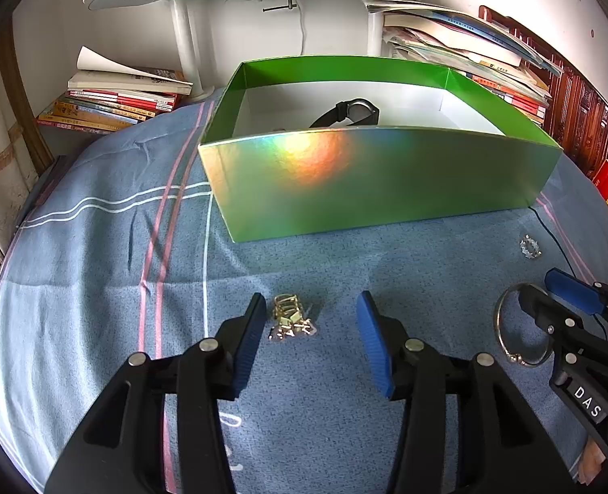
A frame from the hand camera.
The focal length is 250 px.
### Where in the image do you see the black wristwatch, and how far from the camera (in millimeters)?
(x=350, y=115), 233 millimetres

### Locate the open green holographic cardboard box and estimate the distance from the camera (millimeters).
(x=391, y=185), 130 millimetres

